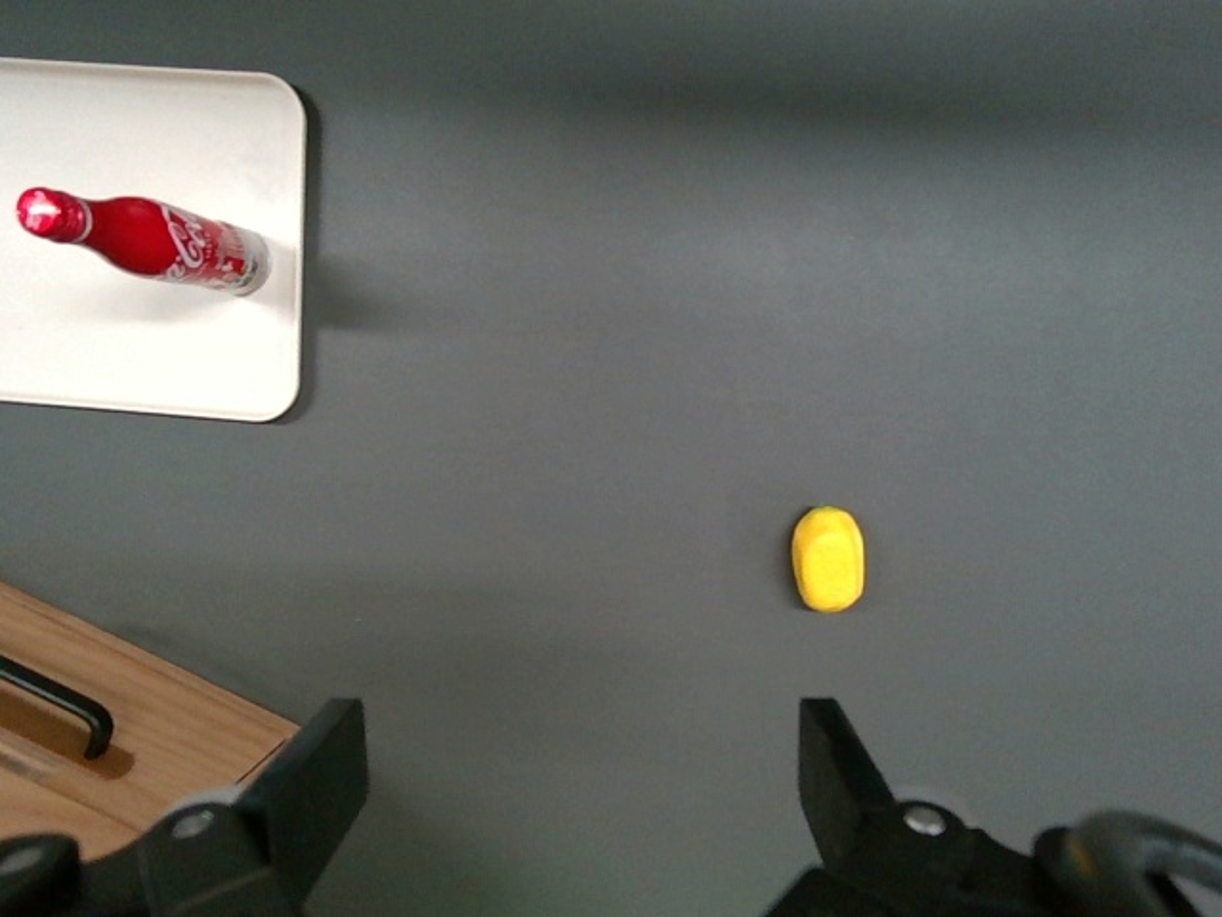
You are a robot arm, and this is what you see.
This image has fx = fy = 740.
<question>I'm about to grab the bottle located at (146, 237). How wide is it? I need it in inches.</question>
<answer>1.9 inches</answer>
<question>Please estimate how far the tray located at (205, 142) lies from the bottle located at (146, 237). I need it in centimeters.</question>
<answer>16.1 centimeters</answer>
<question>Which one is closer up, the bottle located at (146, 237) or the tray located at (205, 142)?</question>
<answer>The bottle</answer>
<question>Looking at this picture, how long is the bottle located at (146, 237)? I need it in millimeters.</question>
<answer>180 millimeters</answer>
